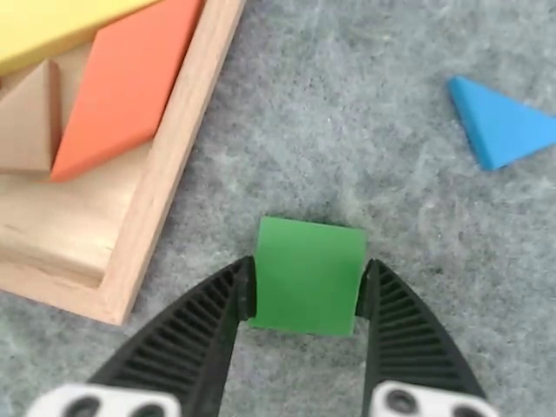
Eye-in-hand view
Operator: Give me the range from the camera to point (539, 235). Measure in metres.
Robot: 0.15 metres.
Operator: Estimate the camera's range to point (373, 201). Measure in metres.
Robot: 0.14 metres.
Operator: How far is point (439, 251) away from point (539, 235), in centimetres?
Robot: 4 centimetres.
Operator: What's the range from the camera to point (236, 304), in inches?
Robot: 4 inches.
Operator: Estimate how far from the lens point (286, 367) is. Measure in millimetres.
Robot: 139 millimetres.
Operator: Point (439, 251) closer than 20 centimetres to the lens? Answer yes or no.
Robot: Yes.
